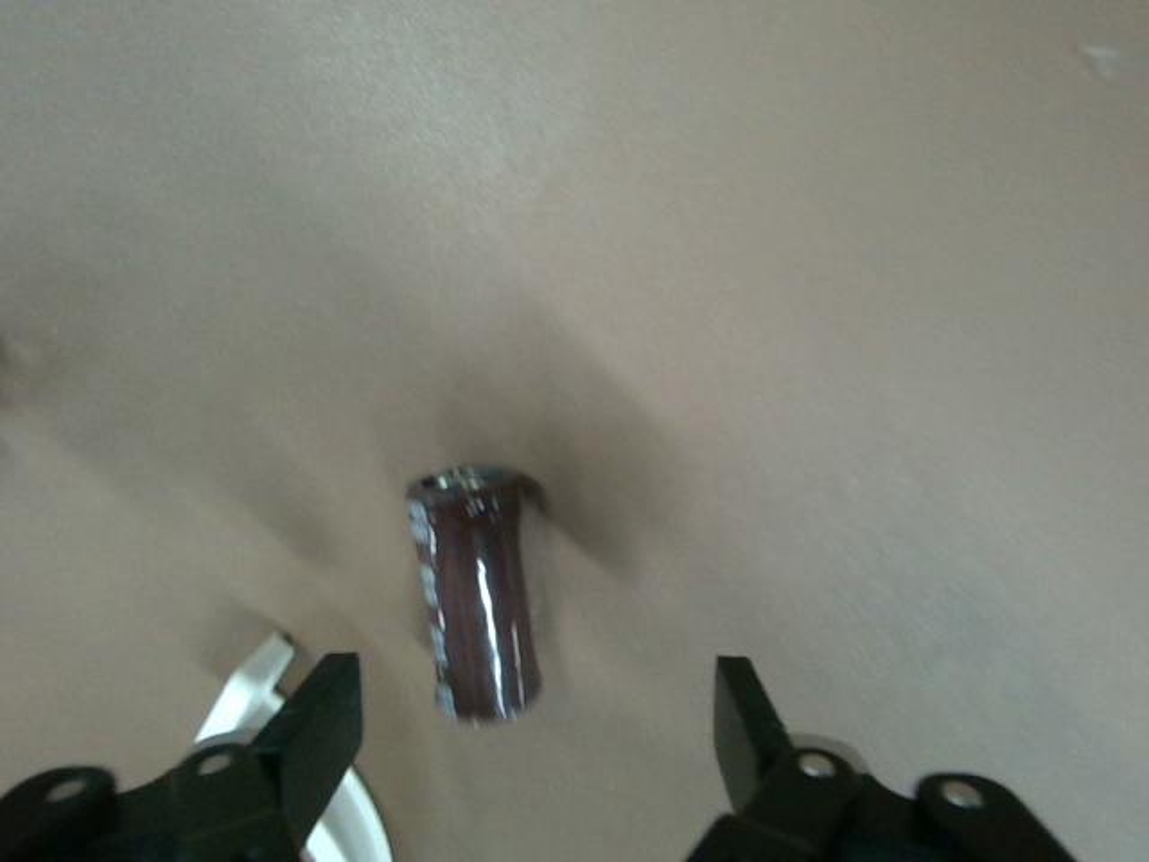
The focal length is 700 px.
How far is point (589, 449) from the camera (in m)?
0.19
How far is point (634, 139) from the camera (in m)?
0.18
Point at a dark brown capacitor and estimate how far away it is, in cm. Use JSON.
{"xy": [464, 510], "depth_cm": 16.9}
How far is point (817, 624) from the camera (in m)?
0.20
